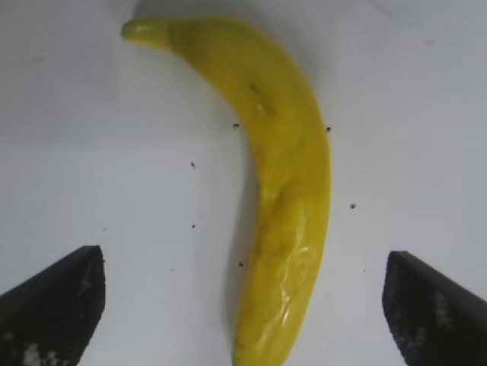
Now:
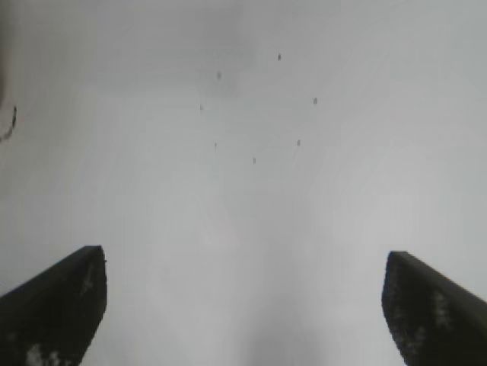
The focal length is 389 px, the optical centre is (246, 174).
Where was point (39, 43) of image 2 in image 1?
out of view
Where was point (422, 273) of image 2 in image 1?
on the gripper
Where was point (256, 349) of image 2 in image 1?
out of view
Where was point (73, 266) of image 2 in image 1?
on the gripper
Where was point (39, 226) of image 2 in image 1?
out of view
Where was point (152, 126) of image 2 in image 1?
[94, 178]
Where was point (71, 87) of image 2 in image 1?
out of view
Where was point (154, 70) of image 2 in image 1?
[126, 98]
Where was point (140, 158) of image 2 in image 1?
[59, 218]
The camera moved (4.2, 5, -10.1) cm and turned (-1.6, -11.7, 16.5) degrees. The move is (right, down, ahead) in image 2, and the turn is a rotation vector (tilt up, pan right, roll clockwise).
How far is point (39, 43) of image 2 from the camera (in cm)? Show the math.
In image 1: out of view, so can't triangulate
Depth by eye ≈ 30.7 cm
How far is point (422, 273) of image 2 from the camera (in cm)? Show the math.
In image 1: it moves with the camera, so can't triangulate
Depth by eye ≈ 10.3 cm
